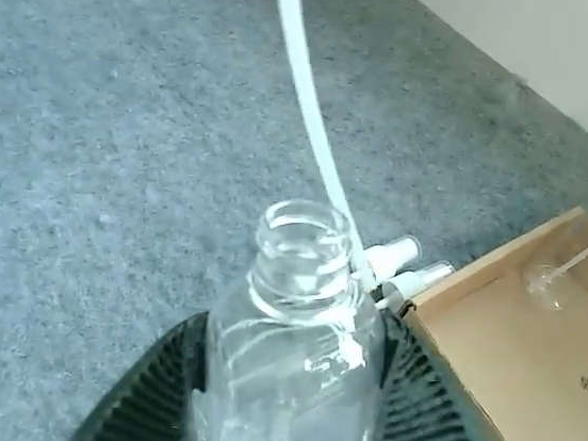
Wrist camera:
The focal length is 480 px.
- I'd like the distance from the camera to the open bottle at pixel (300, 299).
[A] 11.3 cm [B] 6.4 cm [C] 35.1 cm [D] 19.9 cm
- A
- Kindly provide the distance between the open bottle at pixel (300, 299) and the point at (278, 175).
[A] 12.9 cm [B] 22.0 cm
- B
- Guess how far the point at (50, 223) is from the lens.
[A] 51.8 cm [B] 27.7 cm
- B
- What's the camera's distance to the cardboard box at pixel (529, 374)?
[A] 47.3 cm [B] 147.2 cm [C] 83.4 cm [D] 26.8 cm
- D
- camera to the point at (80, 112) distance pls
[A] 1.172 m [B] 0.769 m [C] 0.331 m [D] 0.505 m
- C
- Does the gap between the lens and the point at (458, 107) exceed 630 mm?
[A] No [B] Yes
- A
